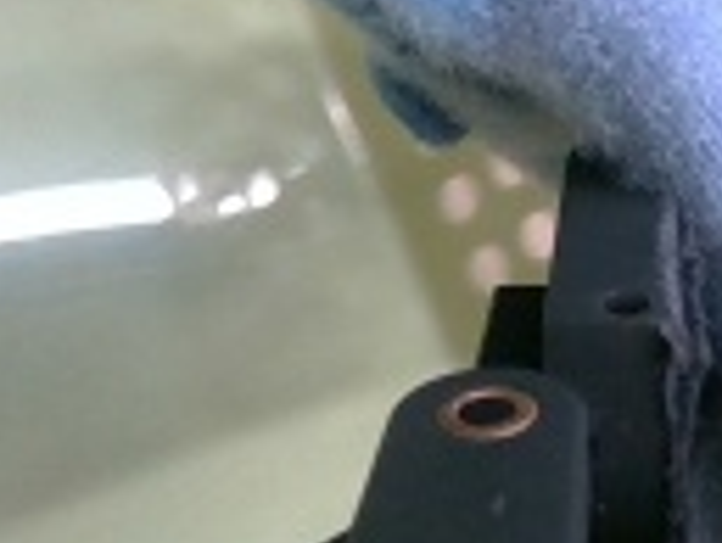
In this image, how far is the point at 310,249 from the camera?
0.243 m

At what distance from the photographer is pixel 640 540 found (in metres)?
0.072

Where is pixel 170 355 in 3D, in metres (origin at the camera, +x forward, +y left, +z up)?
(0.222, 0.030, -0.014)

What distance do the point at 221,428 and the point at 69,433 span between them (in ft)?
0.081

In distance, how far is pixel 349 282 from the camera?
0.805 ft

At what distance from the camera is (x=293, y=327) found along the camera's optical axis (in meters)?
0.235

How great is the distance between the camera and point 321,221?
24.7 cm

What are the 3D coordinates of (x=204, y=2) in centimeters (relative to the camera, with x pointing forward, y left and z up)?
(25.2, 3.0, 5.4)

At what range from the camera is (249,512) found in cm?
21.9

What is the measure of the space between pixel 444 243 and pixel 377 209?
0.018 meters

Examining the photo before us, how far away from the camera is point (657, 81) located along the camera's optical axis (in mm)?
81

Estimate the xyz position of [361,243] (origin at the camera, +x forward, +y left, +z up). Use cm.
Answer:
(25.0, -0.1, 0.6)

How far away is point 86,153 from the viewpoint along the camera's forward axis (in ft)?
0.749

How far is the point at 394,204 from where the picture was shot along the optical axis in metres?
0.253
